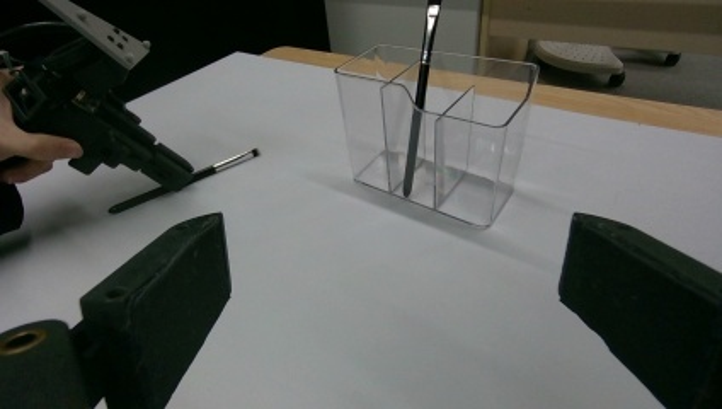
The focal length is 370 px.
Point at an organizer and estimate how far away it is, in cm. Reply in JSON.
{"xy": [479, 128], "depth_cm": 22.0}
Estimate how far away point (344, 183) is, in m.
0.333
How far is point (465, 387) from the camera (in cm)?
18.9
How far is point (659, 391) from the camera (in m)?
0.072
